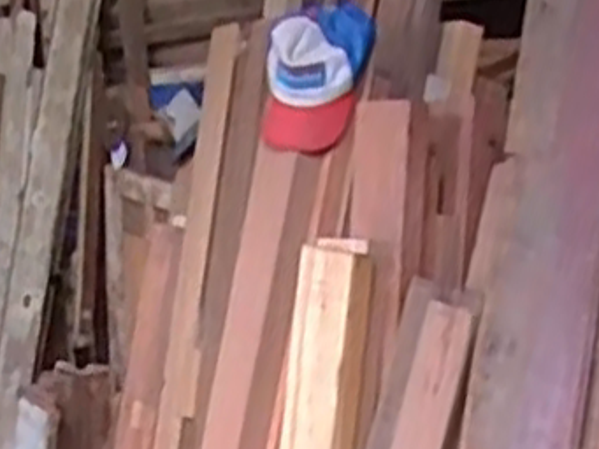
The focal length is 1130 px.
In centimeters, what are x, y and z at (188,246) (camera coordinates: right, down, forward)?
(-20.2, 4.0, 206.4)

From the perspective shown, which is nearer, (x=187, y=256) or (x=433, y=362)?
(x=433, y=362)

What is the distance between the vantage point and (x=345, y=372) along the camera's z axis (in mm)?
1695

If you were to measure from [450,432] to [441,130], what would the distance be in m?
0.549

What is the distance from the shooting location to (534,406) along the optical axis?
158.0 cm

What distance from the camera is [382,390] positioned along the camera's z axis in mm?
1687

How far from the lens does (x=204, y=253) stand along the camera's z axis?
201.8cm

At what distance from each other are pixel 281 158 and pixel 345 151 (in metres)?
0.107

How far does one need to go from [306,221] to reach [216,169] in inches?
11.97

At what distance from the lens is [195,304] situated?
2026 millimetres

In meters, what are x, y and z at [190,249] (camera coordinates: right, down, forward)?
(-0.199, 0.047, 2.066)

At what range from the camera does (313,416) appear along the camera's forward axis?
1670 millimetres

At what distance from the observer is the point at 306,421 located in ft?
5.490

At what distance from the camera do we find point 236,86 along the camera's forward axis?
2046 mm

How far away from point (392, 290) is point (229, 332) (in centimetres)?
30.9

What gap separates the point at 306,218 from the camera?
1774 millimetres

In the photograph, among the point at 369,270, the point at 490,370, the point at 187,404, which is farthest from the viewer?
the point at 187,404

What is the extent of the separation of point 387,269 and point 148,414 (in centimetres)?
64.1

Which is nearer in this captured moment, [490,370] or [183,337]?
[490,370]

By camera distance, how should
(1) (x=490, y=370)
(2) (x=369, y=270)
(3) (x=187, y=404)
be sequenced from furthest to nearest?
(3) (x=187, y=404), (2) (x=369, y=270), (1) (x=490, y=370)

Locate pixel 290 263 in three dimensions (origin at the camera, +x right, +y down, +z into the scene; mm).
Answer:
(-14, 62, 1756)

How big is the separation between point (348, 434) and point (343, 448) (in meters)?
0.022
